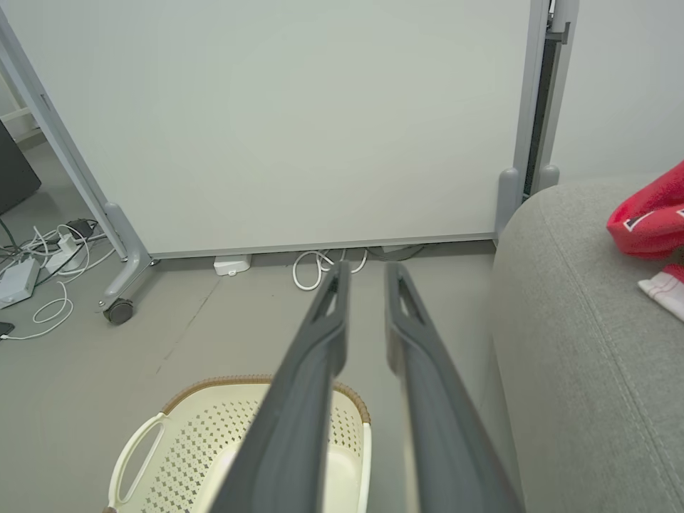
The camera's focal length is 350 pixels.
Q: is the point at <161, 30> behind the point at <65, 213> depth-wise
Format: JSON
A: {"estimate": false}
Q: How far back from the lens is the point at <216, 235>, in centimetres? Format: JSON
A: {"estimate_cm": 92.0}
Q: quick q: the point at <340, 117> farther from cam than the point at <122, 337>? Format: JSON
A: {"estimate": false}
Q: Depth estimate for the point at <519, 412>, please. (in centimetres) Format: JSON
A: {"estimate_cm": 36.7}
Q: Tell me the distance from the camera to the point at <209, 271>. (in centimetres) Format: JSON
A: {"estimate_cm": 101.1}
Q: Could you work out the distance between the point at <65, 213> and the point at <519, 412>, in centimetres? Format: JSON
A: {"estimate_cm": 183.1}
